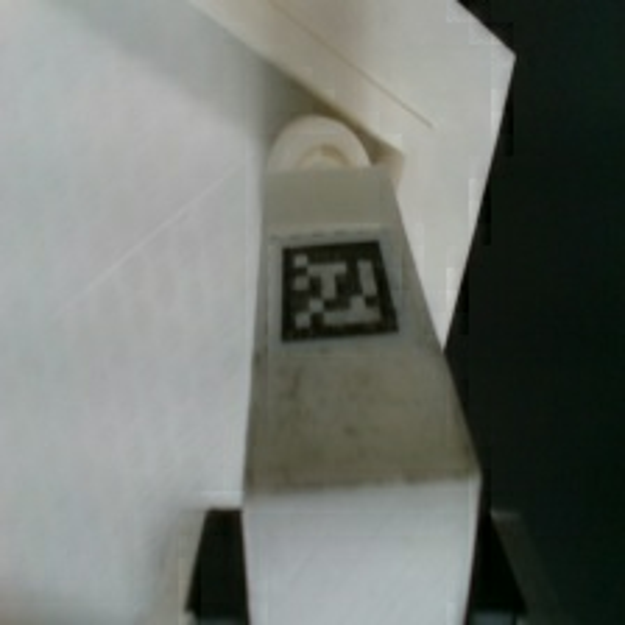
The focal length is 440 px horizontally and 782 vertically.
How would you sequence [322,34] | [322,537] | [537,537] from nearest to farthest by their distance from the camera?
[322,537] < [322,34] < [537,537]

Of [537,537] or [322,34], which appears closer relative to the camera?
[322,34]

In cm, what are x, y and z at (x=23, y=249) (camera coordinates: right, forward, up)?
(-9.2, 13.8, 1.0)

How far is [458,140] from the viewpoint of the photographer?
135 millimetres

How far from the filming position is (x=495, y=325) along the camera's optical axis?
17.8 centimetres

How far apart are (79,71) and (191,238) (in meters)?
0.043

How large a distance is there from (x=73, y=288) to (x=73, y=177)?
0.066 feet

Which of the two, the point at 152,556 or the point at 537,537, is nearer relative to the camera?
the point at 152,556

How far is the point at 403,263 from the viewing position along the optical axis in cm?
9.0

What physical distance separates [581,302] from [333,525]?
0.538ft

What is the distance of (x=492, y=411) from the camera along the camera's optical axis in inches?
7.28

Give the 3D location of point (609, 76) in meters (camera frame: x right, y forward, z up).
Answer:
(0.114, 0.172, 0.051)

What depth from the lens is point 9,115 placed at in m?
0.132

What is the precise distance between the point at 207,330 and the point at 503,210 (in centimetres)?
11.5

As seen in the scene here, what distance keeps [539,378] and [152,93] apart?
0.163m

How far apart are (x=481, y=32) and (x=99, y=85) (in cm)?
11.6

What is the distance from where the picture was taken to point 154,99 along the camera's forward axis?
0.139m

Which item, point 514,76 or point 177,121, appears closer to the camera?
point 177,121

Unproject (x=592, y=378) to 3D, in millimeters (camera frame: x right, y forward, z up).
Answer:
(120, 192, -17)

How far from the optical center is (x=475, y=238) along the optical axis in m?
0.171

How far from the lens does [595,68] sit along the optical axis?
0.170 meters

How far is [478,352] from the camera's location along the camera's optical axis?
17.9 cm

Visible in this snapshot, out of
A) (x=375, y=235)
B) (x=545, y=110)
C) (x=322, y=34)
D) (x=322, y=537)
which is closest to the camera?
(x=322, y=537)
